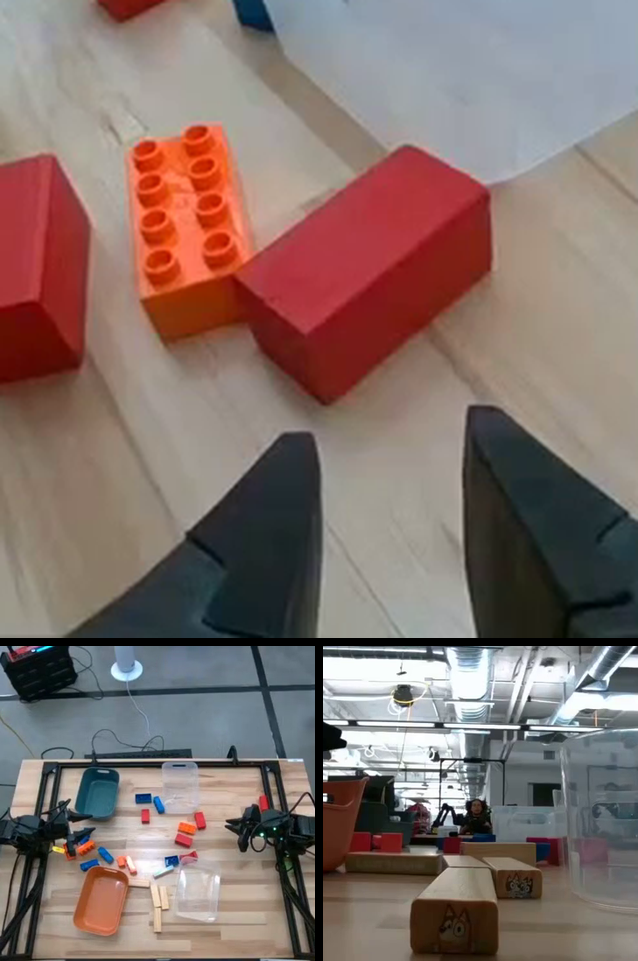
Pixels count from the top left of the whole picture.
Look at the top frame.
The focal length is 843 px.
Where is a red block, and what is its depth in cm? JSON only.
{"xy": [360, 267], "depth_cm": 19.6}
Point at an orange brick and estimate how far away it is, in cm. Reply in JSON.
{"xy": [187, 228], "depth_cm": 23.3}
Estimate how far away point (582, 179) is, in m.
0.235
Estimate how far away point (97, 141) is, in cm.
29.9
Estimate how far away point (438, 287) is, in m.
0.210
